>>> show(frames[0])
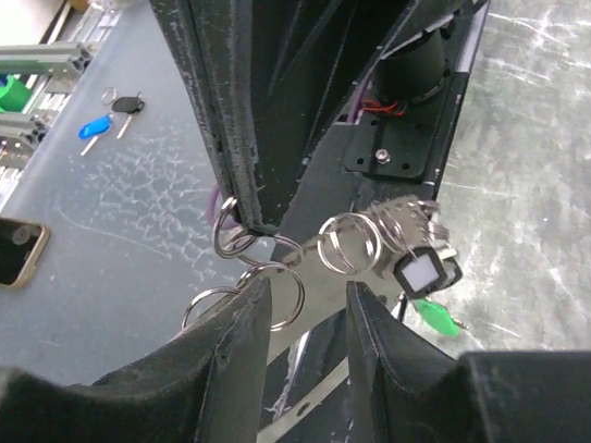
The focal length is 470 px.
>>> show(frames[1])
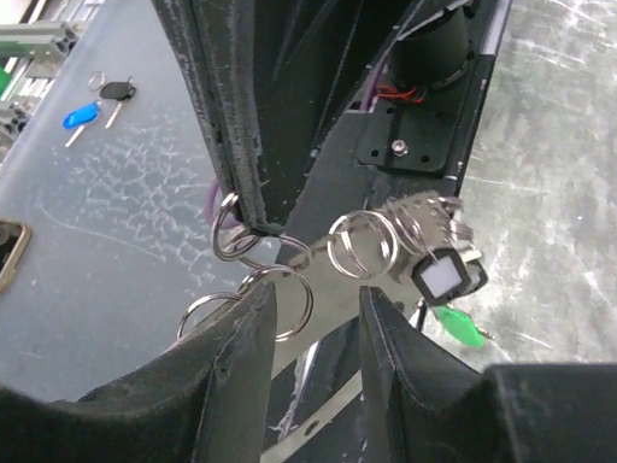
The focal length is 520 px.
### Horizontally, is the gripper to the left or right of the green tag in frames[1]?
left

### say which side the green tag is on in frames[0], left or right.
right

